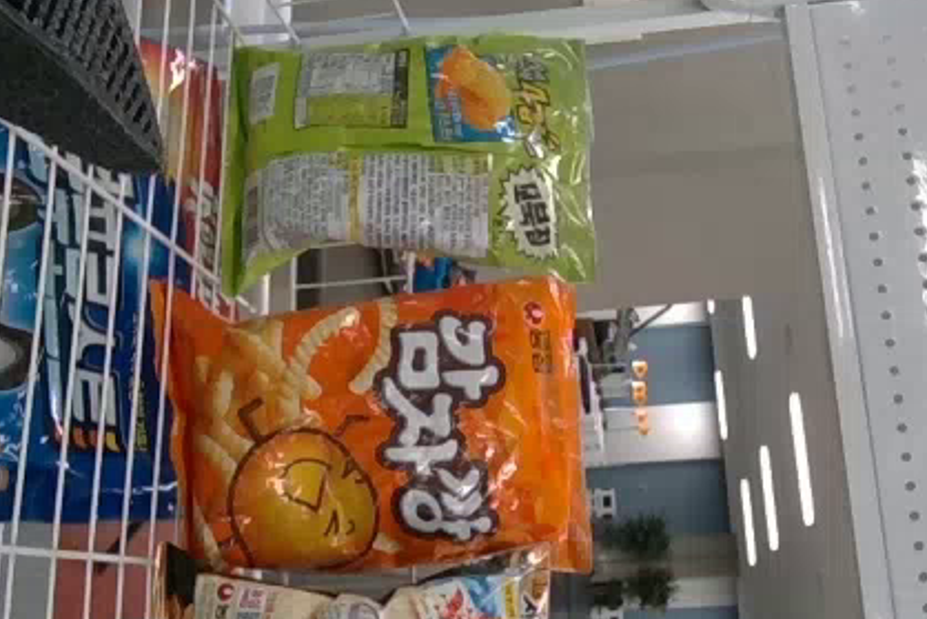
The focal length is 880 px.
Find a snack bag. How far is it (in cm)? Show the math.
Pixel: (384, 433)
Opposite edges: (174, 440), (577, 425)
Span in the image = √((577 - 174)² + (440 - 425)²) = 403 px
Actual span ≈ 21.1 cm
Distance from the camera = focal length × actual span / span in the image = 880 × 21.1 / 403 = 46.1 cm
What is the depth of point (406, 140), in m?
0.49
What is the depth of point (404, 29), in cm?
56.3
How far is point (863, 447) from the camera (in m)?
0.47
